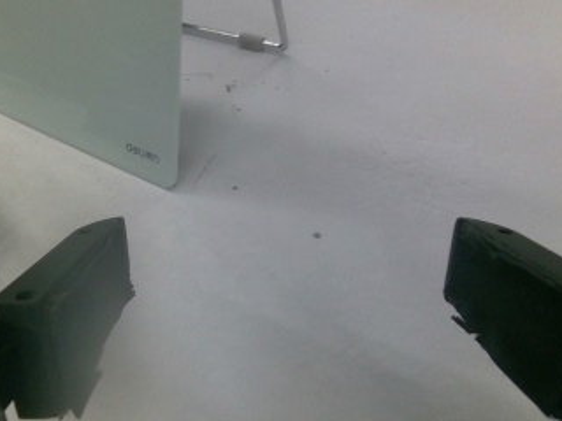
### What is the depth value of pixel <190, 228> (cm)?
Looks like 16.8 centimetres.

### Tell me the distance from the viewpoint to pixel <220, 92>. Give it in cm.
Its depth is about 24.1 centimetres.

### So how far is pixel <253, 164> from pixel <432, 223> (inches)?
About 3.5 inches.

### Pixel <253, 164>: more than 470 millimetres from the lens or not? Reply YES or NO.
NO.

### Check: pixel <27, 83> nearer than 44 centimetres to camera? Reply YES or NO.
YES.

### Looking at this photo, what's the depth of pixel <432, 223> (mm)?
About 168 millimetres from the camera.

